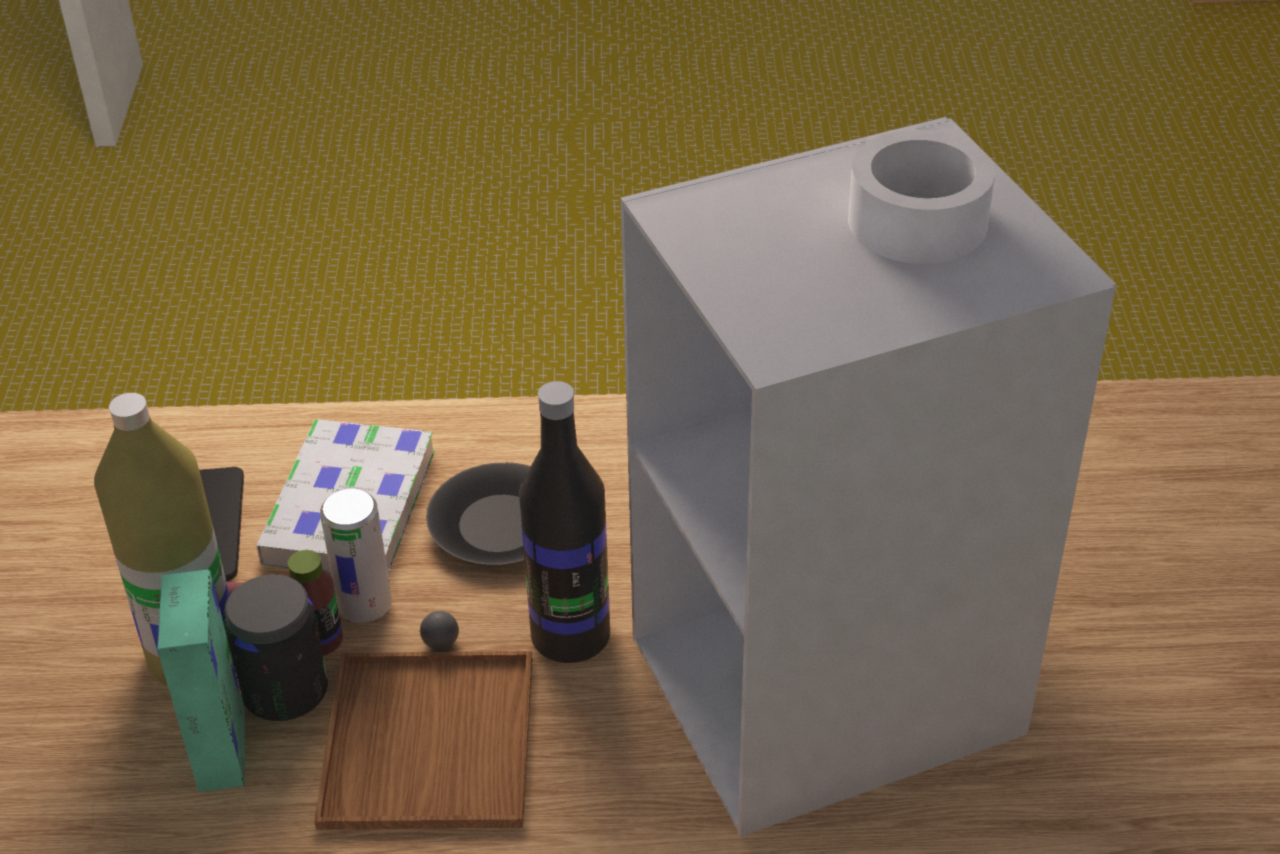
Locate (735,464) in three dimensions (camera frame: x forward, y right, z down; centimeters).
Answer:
(154.8, 8.0, 3.2)

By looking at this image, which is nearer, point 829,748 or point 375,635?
point 829,748

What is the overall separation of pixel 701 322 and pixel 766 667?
28.8 cm

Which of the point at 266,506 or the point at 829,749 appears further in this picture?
the point at 266,506

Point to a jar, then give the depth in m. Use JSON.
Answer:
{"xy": [275, 647], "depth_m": 1.607}

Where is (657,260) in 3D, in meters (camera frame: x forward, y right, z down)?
(1.453, 0.014, -0.131)

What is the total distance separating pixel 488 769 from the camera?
1.628 m

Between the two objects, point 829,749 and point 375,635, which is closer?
point 829,749

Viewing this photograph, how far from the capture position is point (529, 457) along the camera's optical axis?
6.345 feet

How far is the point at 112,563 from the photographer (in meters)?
1.828

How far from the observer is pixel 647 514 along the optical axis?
1.634 metres

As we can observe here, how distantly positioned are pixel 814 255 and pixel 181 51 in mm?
2976

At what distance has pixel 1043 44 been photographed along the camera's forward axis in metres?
3.979

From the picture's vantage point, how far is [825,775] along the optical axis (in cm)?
156.6

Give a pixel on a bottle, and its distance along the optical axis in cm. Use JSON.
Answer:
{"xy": [564, 538], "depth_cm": 161.2}

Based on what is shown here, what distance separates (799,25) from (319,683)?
2709 millimetres

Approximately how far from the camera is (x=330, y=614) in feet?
5.604

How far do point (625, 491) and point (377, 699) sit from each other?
1.166 feet

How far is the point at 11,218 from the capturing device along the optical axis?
3.556 metres
